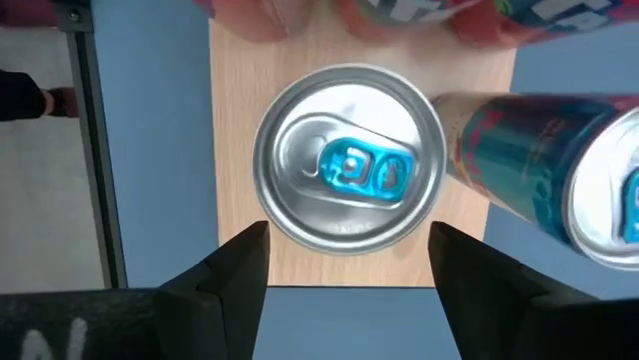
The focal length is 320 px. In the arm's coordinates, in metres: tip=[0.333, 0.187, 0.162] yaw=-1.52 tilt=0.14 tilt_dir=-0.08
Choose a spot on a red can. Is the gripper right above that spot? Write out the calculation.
Red can: pixel (500, 23)
Going straight down, the gripper lands at: (355, 235)
Gap right in the picture ≈ 0.075 m
Gap up in the picture ≈ 0.081 m
Picture right, in the arm's axes = (cos(yaw), sin(yaw)) = (cos(-1.52), sin(-1.52)) = (0.051, -0.999)
Picture up, in the arm's axes = (-sin(yaw), cos(yaw)) = (0.999, 0.051)
Move = gap right × picture right + gap up × picture up = 0.075 × (0.051, -0.999) + 0.081 × (0.999, 0.051) = (0.085, -0.071) m
Target = tip + move = (0.333, 0.187) + (0.085, -0.071) = (0.418, 0.116) m
Length of the move = √(0.085² + (-0.071)²) = 0.111 m
Lined up (within 0.02 m)? 0.111 ≥ 0.02, so no
